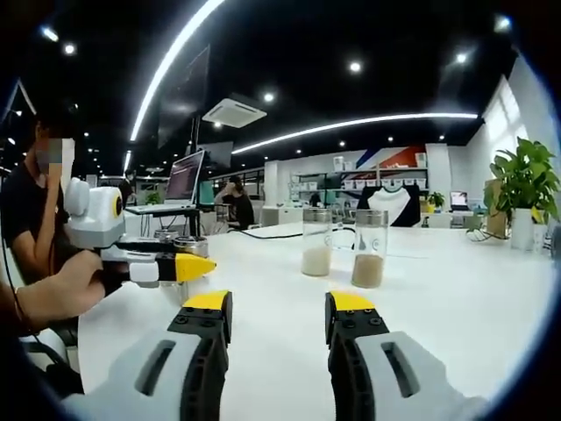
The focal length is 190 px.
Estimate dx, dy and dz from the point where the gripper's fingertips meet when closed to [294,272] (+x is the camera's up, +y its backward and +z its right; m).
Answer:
(-0.064, -0.214, 0.021)

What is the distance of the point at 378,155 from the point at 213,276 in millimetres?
5615

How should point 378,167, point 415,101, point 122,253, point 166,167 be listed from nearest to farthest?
point 122,253, point 415,101, point 378,167, point 166,167

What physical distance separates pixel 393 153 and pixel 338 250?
5242 mm

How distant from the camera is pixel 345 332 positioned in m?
0.063

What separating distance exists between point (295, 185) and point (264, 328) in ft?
18.465

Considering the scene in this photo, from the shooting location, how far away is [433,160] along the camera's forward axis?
3411 mm

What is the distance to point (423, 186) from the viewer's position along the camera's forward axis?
3534 millimetres

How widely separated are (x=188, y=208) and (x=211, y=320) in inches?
27.13

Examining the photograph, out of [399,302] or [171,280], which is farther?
[399,302]

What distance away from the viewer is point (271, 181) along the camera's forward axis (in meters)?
5.755

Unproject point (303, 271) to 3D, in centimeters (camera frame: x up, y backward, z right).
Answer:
(-11.5, -33.1, 4.8)

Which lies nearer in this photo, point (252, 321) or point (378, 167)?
point (252, 321)

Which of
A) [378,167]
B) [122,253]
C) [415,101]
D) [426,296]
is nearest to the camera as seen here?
[122,253]

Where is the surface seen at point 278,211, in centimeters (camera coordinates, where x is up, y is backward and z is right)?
(-3.1, -381.2, 0.1)

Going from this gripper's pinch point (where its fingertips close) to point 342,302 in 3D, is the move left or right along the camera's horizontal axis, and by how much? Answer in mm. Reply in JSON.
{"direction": "right", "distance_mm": 24}

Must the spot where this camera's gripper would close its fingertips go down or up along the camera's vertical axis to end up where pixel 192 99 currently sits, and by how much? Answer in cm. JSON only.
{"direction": "up", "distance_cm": 53.1}

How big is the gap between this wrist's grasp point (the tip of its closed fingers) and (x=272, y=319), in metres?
0.095

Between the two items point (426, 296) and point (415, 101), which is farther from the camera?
point (415, 101)

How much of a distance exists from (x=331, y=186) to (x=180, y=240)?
3866mm

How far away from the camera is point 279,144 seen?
5390mm

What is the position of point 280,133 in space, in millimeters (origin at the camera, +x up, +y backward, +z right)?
(2074, -4717, 48)

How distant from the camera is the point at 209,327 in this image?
2.38 inches

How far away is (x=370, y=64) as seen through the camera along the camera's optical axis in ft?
6.024

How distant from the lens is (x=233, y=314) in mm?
194

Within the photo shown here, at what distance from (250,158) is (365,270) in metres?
5.811

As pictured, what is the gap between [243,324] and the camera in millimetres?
174
